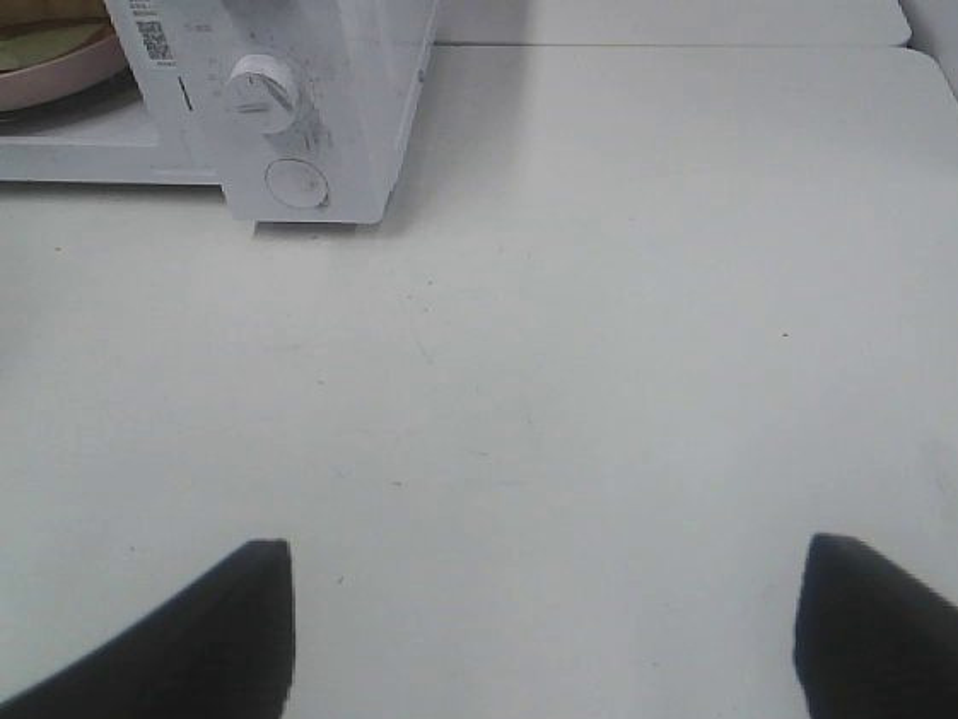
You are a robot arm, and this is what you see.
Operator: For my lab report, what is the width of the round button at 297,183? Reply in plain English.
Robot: It measures about 3.5cm.
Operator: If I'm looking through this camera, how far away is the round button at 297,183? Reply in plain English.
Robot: Around 50.1cm.
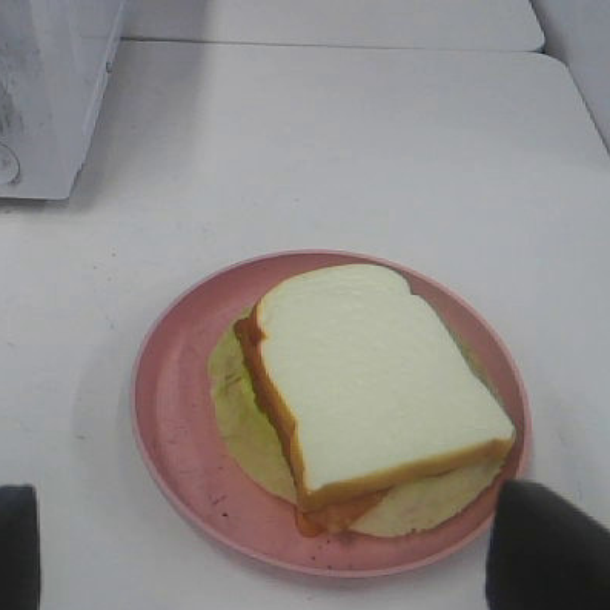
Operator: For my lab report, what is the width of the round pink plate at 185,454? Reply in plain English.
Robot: It measures about 20.3cm.
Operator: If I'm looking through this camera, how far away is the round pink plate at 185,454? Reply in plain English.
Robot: Around 40.2cm.
